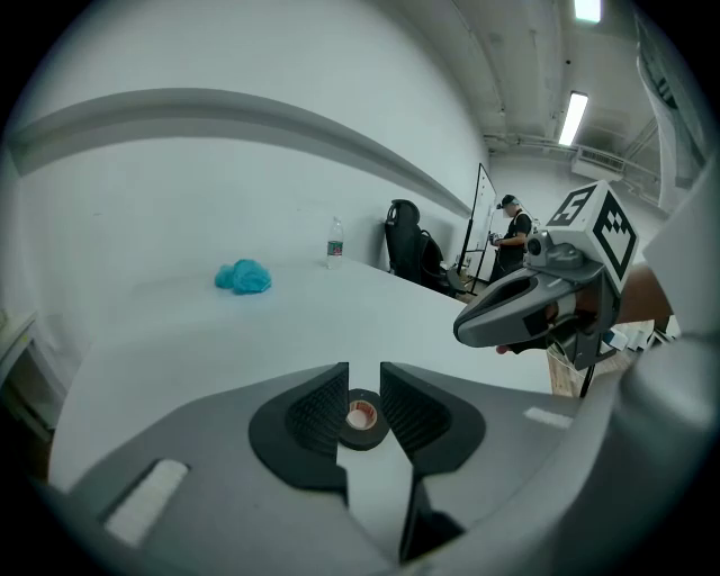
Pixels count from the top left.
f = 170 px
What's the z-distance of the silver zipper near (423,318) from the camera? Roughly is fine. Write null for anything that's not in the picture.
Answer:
null
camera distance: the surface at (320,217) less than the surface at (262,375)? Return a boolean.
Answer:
False
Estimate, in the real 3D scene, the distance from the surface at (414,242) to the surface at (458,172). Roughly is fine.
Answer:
Estimated: 1604 millimeters.
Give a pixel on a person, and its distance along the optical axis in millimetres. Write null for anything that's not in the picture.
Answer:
(515,231), 1517 millimeters
